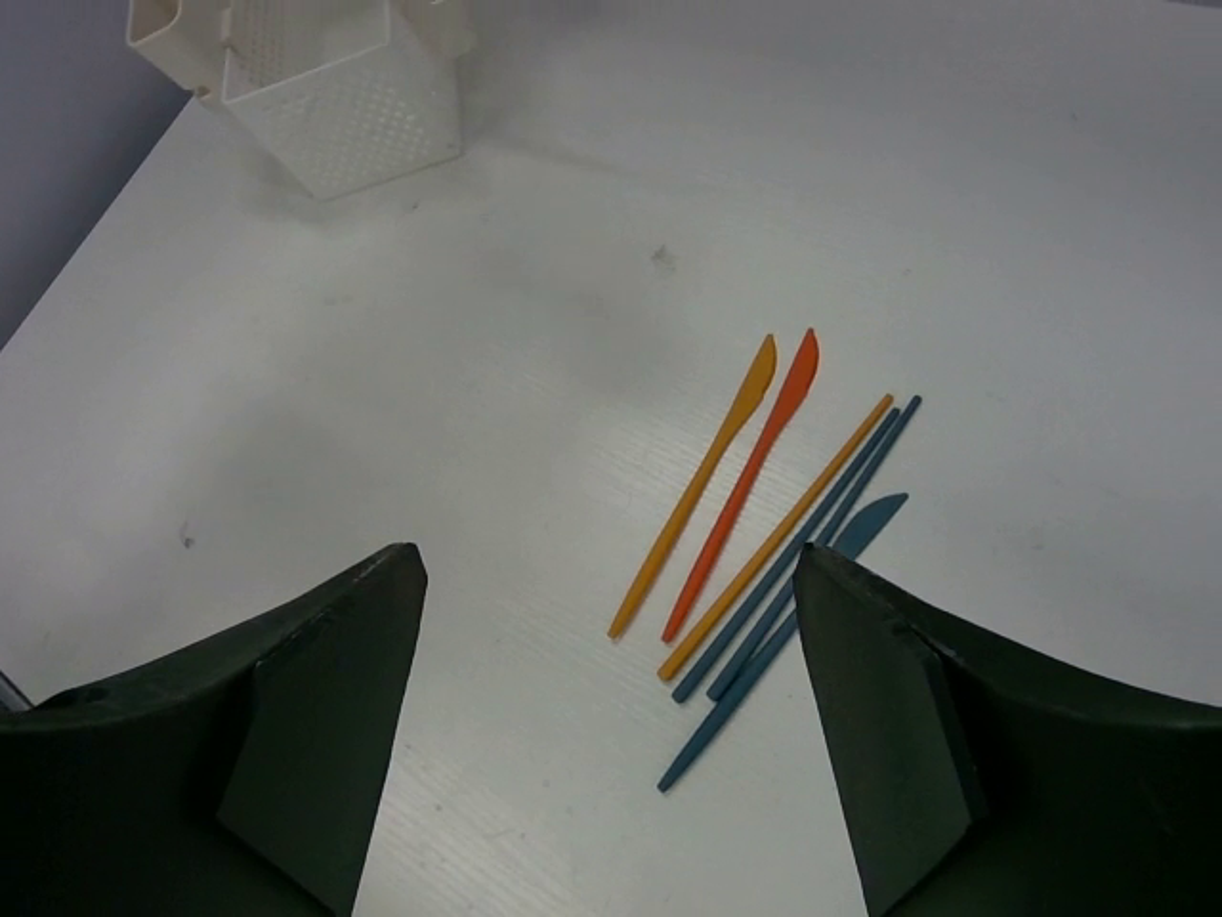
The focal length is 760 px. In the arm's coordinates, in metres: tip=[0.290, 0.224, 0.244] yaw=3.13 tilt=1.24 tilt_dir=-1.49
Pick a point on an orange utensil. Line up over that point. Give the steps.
Orange utensil: at (795, 386)
Where the gripper would land: (740, 672)
Error right in the image ≈ 0.039 m
Error up in the image ≈ 0.148 m
Image right, in the arm's axes = (cos(yaw), sin(yaw)) = (cos(3.13), sin(3.13)) = (-1.000, 0.012)
Image up, in the arm's axes = (-sin(yaw), cos(yaw)) = (-0.012, -1.000)
Move = error right * image right + error up * image up = 0.039 * (-1.000, 0.012) + 0.148 * (-0.012, -1.000) = (-0.041, -0.148) m
Goal = tip + move = (0.290, 0.224) + (-0.041, -0.148) = (0.249, 0.076) m
Length of the move = sqrt((-0.041)^2 + (-0.148)^2) = 0.154 m
Lined up before the move (within 0.02 m)? 0.154 >= 0.02, so no
